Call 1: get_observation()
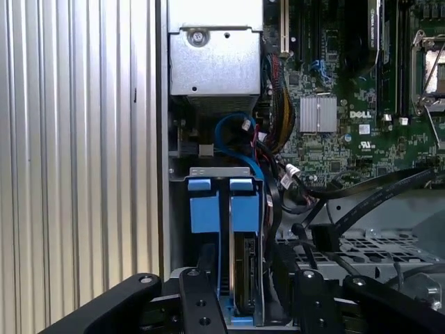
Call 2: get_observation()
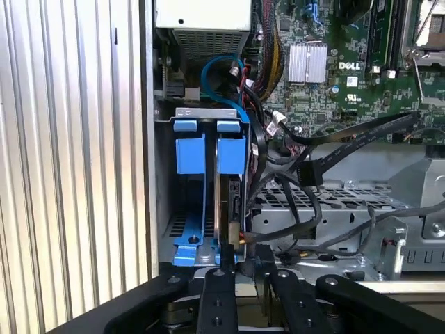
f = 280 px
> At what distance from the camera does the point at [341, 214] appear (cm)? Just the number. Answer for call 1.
35.2
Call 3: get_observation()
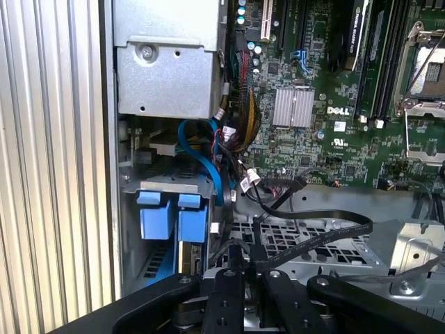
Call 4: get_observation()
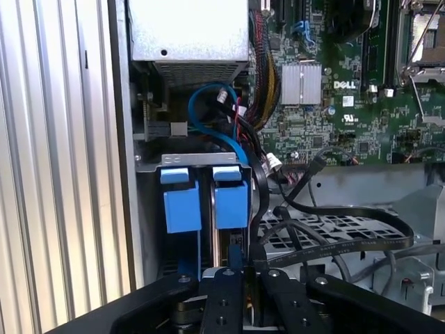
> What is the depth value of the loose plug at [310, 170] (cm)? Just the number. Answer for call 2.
14.6
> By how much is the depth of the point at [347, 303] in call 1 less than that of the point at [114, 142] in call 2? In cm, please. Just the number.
24.8
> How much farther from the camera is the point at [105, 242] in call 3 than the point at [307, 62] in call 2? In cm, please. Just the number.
7.6
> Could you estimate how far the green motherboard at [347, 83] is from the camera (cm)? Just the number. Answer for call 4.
30.6
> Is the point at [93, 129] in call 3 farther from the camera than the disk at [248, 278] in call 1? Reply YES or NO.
YES
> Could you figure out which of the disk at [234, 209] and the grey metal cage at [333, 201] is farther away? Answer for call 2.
grey metal cage
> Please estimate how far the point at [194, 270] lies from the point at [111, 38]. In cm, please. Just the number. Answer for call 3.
18.3
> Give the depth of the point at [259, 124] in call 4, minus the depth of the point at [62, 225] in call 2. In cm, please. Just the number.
-12.1
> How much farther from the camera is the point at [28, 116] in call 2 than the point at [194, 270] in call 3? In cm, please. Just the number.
10.4
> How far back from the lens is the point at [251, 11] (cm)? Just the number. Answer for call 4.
21.3
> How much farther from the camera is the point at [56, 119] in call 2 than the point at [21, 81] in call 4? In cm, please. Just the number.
5.5
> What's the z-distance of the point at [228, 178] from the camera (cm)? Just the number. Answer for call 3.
25.8
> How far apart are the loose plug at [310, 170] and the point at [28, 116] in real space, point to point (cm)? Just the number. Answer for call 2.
35.0
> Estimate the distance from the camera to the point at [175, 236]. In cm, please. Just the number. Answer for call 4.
31.6
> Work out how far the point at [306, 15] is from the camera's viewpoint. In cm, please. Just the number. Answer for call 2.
31.2
